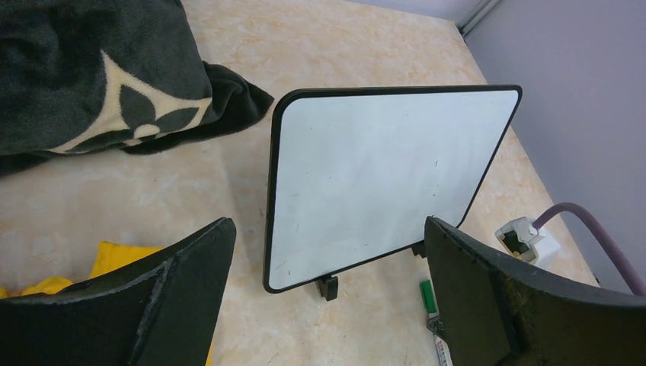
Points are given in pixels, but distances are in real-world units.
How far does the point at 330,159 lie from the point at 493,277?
19.5cm

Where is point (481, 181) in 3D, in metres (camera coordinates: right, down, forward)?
(0.199, -0.003, 0.428)

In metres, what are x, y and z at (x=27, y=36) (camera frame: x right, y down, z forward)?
(-0.186, -0.090, 0.201)

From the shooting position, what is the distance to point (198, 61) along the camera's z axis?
362 millimetres

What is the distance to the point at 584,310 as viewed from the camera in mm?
56

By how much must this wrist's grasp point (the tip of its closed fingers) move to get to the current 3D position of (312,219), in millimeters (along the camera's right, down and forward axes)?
(-14, 15, 154)

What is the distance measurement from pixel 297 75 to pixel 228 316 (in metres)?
0.350

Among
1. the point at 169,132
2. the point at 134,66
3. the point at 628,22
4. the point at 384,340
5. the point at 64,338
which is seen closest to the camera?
the point at 64,338

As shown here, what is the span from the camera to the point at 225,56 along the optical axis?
18.04 inches

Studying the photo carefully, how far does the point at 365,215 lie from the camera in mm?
340

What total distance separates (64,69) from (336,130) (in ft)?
0.646

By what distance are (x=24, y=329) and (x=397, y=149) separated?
287 millimetres

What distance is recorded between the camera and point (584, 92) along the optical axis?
0.651 m

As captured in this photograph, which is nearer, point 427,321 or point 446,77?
point 427,321

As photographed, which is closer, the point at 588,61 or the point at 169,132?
the point at 169,132

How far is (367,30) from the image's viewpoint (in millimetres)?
633

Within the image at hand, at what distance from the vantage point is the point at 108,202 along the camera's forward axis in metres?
0.322

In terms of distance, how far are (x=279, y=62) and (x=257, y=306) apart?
1.144ft

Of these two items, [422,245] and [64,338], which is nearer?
[64,338]

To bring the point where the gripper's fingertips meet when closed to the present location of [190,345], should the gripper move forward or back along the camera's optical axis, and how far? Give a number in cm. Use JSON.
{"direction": "back", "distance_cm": 4.5}

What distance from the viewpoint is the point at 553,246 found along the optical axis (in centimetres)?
32.0

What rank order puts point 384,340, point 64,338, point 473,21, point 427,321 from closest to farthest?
point 64,338 → point 384,340 → point 427,321 → point 473,21

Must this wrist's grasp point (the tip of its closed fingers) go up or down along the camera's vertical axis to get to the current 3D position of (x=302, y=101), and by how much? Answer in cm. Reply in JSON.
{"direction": "up", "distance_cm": 7.7}

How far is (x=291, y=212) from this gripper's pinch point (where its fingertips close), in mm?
138

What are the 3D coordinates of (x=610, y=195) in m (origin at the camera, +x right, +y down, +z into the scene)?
(0.554, 0.024, 0.638)

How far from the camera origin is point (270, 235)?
0.286 meters
